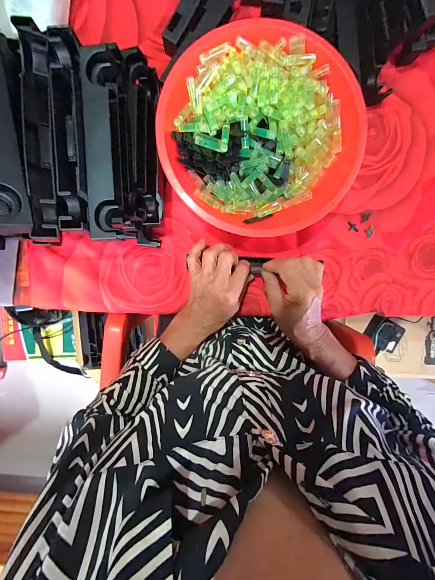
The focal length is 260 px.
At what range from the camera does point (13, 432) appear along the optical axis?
1.10 m

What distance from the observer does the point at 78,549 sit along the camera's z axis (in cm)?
17.2

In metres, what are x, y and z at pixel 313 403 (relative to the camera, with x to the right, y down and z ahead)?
(0.089, 0.105, 0.243)

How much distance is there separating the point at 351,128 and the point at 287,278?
0.20 metres

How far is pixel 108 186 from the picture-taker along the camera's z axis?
273 mm

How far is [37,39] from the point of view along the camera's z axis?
0.25 metres

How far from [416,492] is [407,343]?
68.4cm

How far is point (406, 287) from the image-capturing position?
42.4 centimetres

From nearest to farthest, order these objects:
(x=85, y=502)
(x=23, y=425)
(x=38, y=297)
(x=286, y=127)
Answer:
(x=85, y=502) < (x=286, y=127) < (x=38, y=297) < (x=23, y=425)

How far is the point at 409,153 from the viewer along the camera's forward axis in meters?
0.41

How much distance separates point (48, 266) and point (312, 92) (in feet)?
1.40

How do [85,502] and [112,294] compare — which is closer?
[85,502]

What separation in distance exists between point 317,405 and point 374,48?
1.537ft

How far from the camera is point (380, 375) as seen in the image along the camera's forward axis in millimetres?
359

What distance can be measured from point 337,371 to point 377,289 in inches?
6.27

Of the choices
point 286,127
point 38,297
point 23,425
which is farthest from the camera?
point 23,425

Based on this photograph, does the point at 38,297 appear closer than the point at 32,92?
No

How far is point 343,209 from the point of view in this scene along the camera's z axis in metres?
0.40

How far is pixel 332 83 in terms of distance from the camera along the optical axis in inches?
12.97

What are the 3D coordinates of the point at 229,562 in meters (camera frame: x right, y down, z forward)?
(0.006, 0.146, 0.141)

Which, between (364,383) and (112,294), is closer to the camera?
(364,383)

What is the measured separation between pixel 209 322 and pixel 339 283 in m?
0.21

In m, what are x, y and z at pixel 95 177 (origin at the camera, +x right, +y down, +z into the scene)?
(-0.127, -0.117, 0.272)
